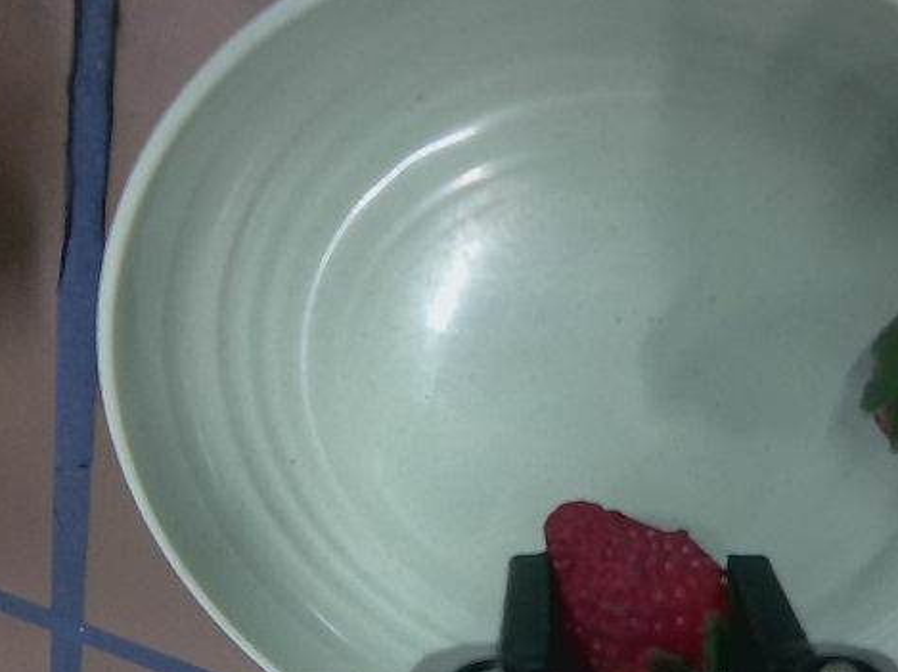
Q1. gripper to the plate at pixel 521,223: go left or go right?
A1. That's left.

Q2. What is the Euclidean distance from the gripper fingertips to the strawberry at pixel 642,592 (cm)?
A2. roughly 2.2 cm

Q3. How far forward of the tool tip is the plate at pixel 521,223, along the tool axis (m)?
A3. Looks like 0.017 m.

